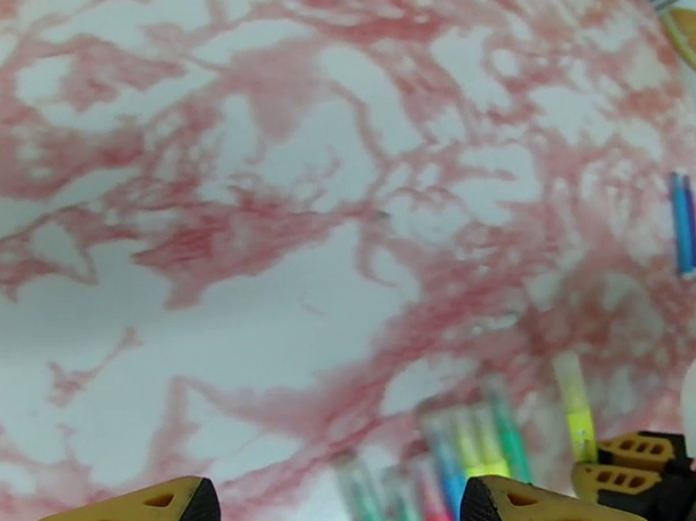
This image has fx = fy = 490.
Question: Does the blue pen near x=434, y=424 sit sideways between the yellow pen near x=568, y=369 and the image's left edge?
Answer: Yes

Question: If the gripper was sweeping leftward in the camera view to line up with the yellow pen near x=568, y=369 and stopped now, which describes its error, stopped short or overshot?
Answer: Overshot

